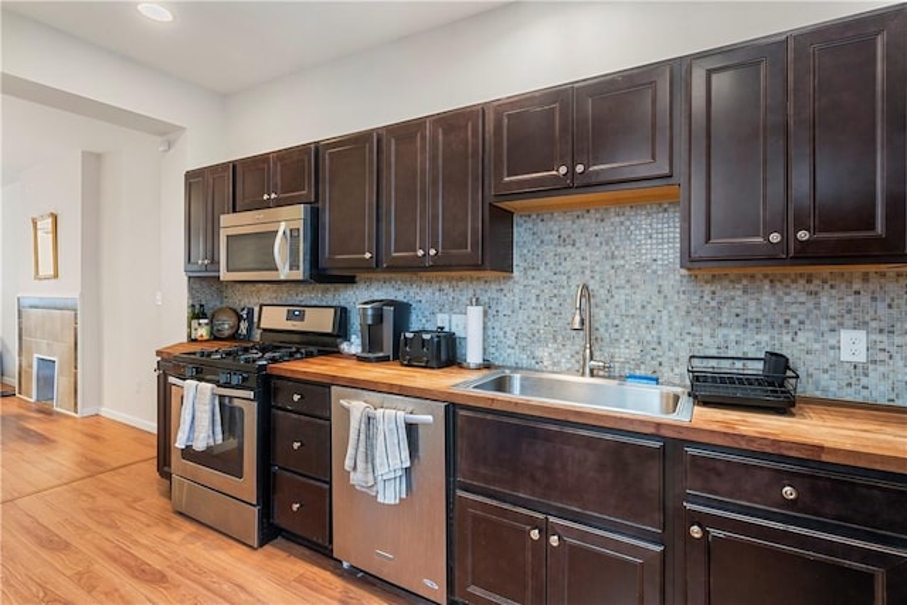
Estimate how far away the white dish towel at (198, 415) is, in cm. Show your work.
Opposite edges: (198, 381), (198, 451)
Real span ≈ 38.0 cm
Apparent span = 451 - 381 = 70 px
Focal length ≈ 450 px
Distance = focal length * real span / apparent span = 450 * 38.0 / 70 = 244.3 cm
